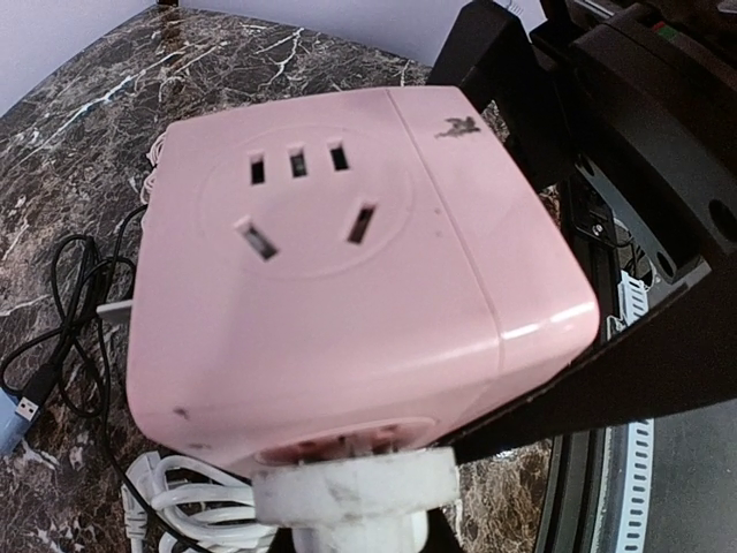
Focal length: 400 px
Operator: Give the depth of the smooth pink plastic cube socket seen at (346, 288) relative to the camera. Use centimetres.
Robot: approximately 4.5 cm
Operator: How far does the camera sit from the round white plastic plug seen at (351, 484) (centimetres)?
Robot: approximately 4.8 cm
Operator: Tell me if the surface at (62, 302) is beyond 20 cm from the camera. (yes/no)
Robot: yes
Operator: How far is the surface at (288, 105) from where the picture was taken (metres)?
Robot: approximately 0.066 m
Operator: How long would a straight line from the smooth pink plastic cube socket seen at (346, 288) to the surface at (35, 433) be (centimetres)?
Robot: approximately 29.7 cm
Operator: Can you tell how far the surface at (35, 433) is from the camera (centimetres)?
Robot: approximately 20.0 cm
